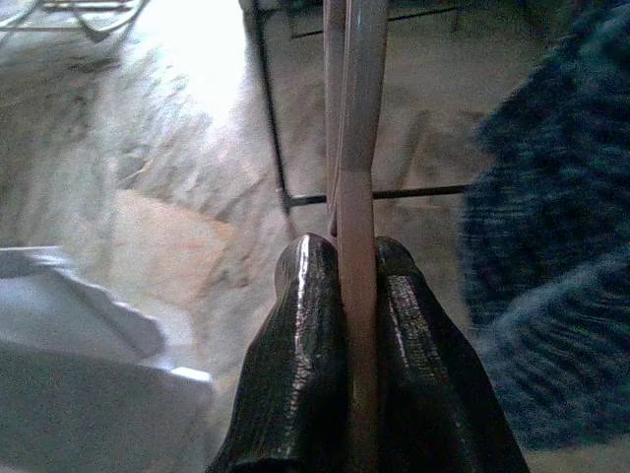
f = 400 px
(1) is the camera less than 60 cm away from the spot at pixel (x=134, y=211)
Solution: nope
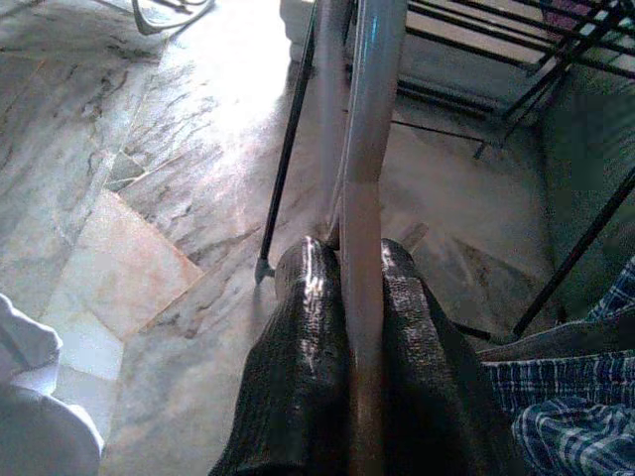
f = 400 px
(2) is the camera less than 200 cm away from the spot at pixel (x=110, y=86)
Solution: yep
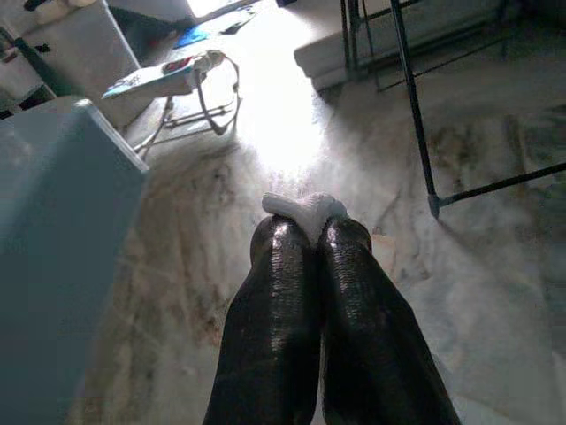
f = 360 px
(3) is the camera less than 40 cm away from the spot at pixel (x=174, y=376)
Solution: nope
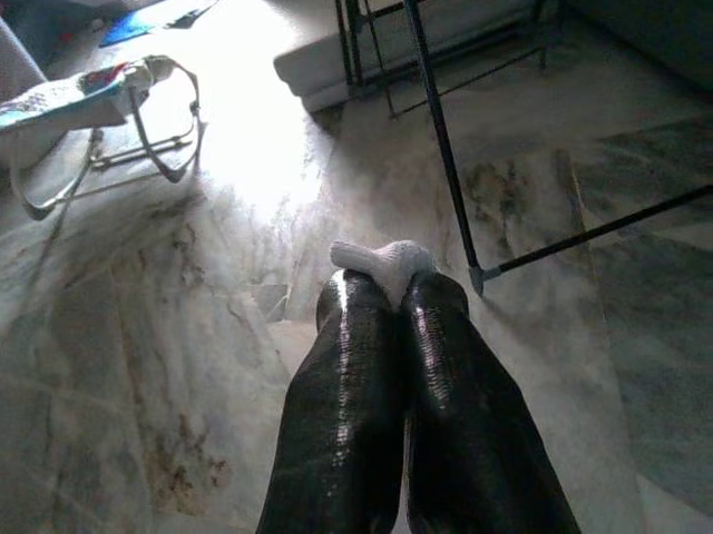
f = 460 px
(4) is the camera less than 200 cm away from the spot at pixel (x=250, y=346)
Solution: yep
